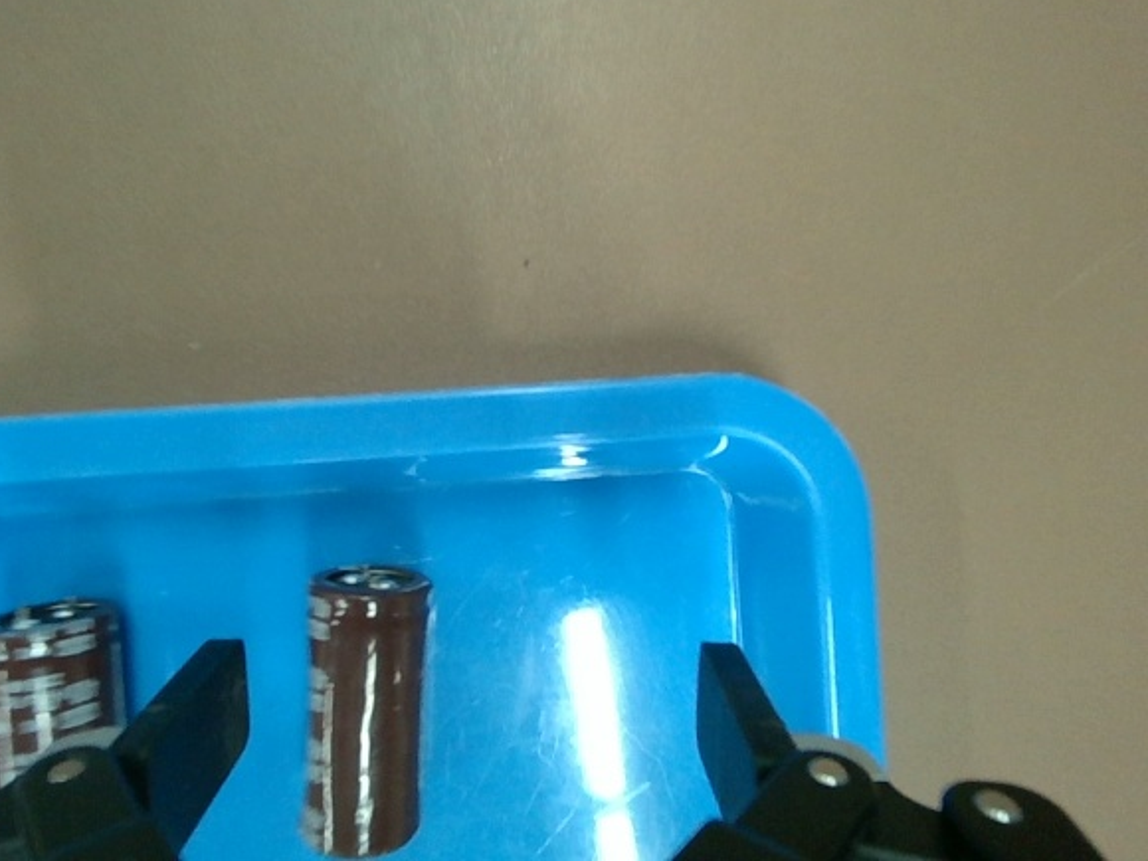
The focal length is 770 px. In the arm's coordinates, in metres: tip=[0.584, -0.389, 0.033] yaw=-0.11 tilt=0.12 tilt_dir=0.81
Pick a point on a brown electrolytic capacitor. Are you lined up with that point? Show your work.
Brown electrolytic capacitor: pixel (369, 701)
Going straight down, the gripper lands at: (471, 630)
Offset right in the picture ≈ -0.023 m
Offset up in the picture ≈ -0.007 m
Picture right, in the arm's axes = (cos(yaw), sin(yaw)) = (cos(-0.11), sin(-0.11)) = (0.994, -0.110)
Picture up, in the arm's axes = (-sin(yaw), cos(yaw)) = (0.110, 0.994)
Move = offset right × picture right + offset up × picture up = -0.023 × (0.994, -0.110) + (-0.007) × (0.110, 0.994) = (-0.024, -0.004) m
New position = tip + move = (0.584, -0.389) + (-0.024, -0.004) = (0.560, -0.393) m
Distance to move = √((-0.024)² + (-0.004)²) = 0.024 m
Lined up (within 0.02 m)? 0.024 ≥ 0.02, so no
